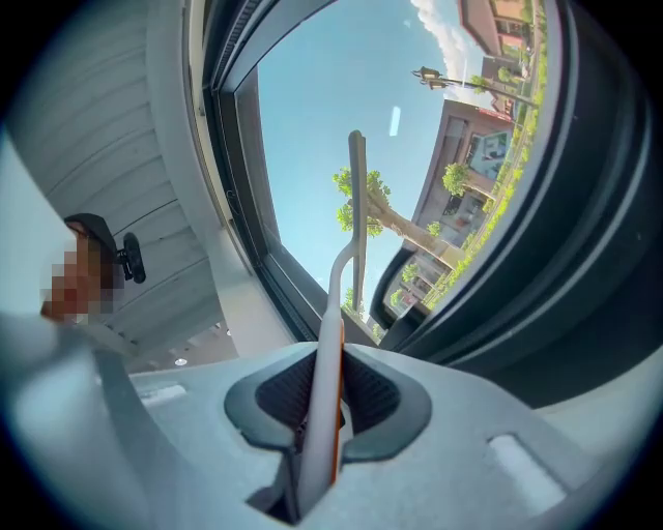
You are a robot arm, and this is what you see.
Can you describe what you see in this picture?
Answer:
My gripper holds a light grey tool with an orange strip and a long crosspiece in front of a dark-framed window, with a tree, buildings and blue sky outside and a person in a cap at the left.
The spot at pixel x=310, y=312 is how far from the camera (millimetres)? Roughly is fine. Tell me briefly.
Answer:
Maybe 584 mm.
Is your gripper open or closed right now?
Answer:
Closed around a handle.
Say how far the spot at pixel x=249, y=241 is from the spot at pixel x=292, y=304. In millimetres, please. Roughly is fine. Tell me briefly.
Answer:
Around 351 mm, point to point.
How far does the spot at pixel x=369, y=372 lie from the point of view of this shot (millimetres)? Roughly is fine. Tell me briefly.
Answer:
Roughly 70 mm.
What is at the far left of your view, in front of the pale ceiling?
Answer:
It is a person wearing a dark cap, with their face blurred out.
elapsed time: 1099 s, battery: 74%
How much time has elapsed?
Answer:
1099 s
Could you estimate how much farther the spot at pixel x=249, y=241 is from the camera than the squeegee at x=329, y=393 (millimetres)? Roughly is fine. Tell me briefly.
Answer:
About 586 mm.
